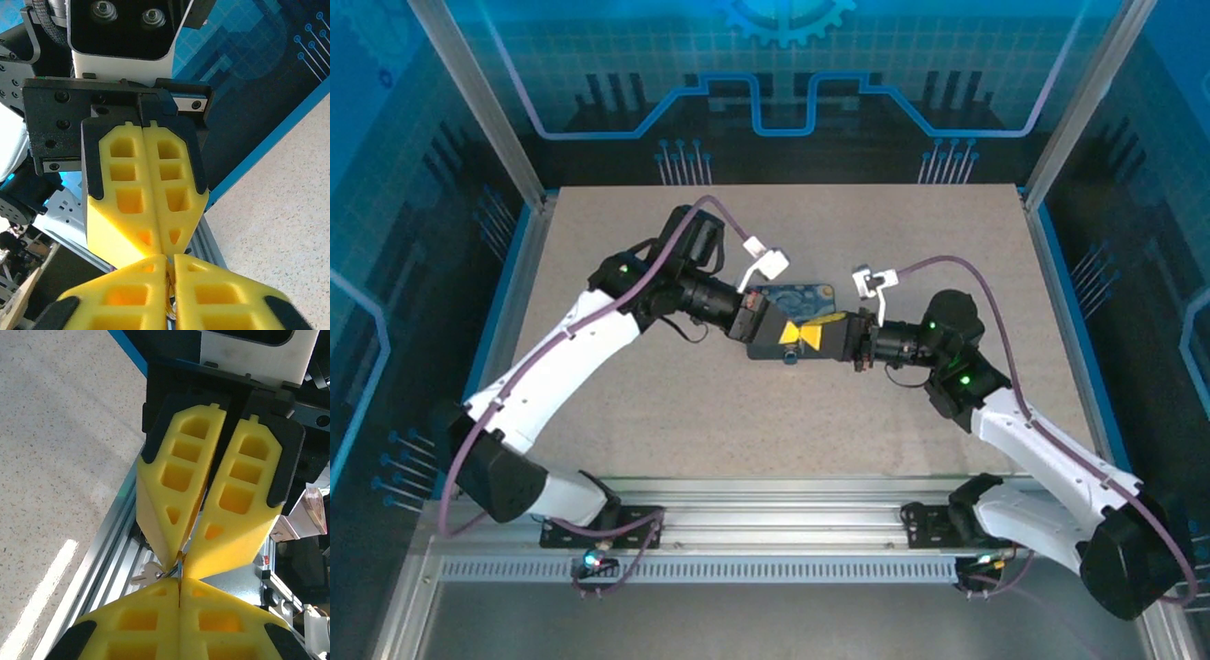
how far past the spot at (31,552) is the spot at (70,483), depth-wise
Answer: 65 millimeters
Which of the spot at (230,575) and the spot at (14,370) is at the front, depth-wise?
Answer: the spot at (14,370)
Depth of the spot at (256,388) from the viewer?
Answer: 114 millimeters
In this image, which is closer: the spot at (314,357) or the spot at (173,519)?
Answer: the spot at (173,519)
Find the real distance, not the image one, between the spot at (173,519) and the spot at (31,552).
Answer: 320 millimeters
